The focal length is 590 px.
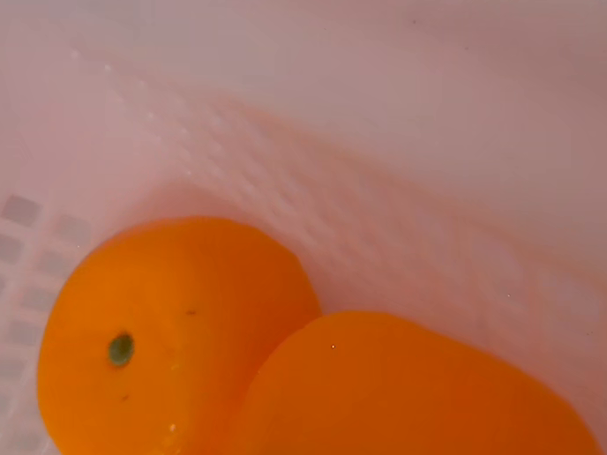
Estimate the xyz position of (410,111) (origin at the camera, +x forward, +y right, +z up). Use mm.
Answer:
(70, 13, 12)

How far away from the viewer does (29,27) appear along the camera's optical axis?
0.456 ft

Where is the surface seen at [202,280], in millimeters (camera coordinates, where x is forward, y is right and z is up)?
(145, -23, -13)

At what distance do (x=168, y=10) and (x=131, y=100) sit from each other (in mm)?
59

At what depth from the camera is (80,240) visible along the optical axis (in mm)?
188

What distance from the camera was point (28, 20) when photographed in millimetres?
136

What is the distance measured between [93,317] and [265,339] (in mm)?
44

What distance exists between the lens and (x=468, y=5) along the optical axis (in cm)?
18.9

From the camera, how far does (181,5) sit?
0.10 meters

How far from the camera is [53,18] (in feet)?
0.39

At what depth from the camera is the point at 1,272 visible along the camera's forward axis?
0.18 meters

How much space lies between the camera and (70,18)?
0.378ft

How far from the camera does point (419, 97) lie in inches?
2.73

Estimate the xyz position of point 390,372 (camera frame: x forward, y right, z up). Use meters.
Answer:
(0.096, 0.015, -0.023)

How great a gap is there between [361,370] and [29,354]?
13.4cm
